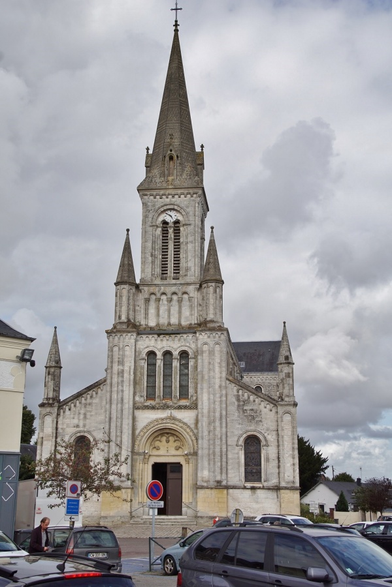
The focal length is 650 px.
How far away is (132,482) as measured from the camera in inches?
1550

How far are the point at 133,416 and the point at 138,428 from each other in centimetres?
82

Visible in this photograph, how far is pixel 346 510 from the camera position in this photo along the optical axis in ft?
209

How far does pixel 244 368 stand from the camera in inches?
2840

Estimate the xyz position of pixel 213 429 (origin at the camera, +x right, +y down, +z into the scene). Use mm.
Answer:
(1065, 8378, 39781)

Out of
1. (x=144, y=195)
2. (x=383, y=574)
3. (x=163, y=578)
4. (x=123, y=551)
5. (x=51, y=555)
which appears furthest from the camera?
(x=144, y=195)

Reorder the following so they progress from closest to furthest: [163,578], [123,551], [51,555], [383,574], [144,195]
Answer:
[51,555]
[383,574]
[163,578]
[123,551]
[144,195]

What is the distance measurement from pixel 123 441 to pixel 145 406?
2596 millimetres

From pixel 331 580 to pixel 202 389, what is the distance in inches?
1273

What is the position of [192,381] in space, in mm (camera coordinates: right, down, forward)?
(-228, 5629, 41125)

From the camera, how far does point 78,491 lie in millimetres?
15438

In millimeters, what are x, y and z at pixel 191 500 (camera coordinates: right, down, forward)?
(-258, 12618, 39344)

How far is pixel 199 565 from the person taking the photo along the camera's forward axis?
1002cm

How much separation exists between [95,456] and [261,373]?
34.0 m

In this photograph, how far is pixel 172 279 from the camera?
44500 mm

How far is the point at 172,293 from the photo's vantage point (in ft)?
143

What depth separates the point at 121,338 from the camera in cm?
4172

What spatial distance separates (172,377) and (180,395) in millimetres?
1226

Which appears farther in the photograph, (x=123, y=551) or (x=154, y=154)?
(x=154, y=154)

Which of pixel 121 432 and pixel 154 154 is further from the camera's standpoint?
pixel 154 154

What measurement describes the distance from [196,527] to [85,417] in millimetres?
9737

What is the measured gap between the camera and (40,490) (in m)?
30.3
